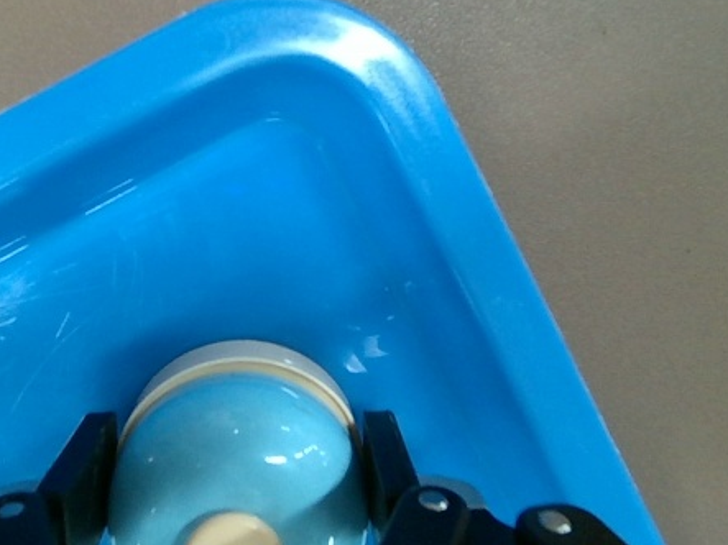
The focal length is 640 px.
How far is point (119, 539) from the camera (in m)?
0.13
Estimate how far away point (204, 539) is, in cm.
12.0
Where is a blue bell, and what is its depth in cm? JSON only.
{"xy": [227, 468], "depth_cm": 12.6}
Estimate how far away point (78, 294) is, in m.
0.16
